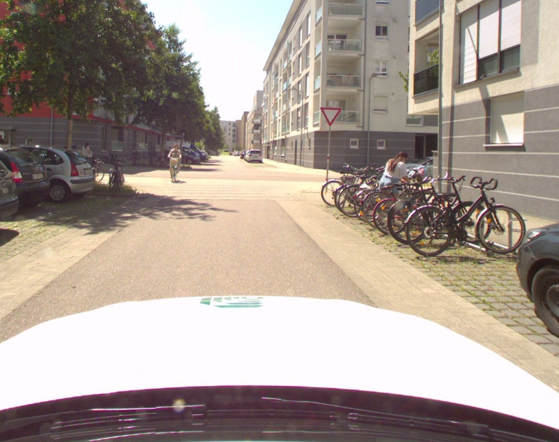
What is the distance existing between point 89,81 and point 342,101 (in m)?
25.3

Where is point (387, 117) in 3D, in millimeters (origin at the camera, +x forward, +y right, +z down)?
(31288, 8313, -8101)

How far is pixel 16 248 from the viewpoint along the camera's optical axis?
558 centimetres

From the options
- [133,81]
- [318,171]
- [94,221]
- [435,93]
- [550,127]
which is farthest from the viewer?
[318,171]

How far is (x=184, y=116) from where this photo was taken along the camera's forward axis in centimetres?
3217

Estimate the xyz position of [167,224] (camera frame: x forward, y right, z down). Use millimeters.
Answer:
(7980, -2342, 70)

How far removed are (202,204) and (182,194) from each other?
2481 mm

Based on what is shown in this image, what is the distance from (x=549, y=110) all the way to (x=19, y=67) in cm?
1450

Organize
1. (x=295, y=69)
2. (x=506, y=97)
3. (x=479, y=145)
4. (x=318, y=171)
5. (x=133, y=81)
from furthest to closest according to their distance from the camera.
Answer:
1. (x=295, y=69)
2. (x=318, y=171)
3. (x=133, y=81)
4. (x=479, y=145)
5. (x=506, y=97)

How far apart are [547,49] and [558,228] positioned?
7854 mm

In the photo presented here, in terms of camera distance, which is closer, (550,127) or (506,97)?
(550,127)

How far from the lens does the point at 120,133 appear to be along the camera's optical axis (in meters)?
38.0

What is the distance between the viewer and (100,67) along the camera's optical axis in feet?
41.2

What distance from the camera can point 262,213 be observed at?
9.56 metres

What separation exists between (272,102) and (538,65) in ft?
187

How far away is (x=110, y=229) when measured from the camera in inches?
287

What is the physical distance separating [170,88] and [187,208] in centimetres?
2297

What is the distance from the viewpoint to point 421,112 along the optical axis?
1551cm

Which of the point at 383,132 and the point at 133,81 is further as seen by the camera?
the point at 383,132

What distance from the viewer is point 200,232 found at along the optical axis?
7.26 meters

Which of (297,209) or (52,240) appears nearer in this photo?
(52,240)

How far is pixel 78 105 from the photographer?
1390cm

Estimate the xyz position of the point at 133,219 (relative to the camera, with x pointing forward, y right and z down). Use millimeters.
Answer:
(8352, -3219, -10)
